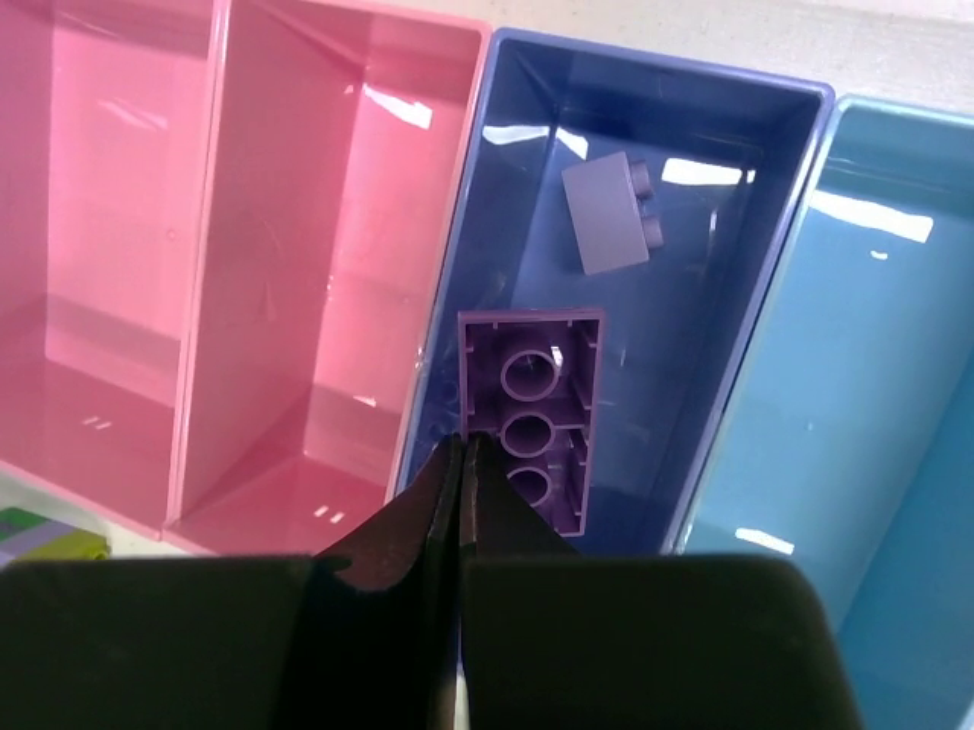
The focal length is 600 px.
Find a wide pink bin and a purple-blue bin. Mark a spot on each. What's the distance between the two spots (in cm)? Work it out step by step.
Wide pink bin: at (232, 171), depth ≈ 17.1 cm
Purple-blue bin: at (719, 140), depth ≈ 18.0 cm
Offset in the image plane ≈ 14.4 cm
Depth offset = 18.0 - 17.1 = 0.9 cm
Distance = √(offset in the image plane² + depth offset²) = √(14.4² + 0.9²) = 14.4 cm
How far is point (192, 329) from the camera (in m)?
0.179
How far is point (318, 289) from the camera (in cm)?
23.3
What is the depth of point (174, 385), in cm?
27.3
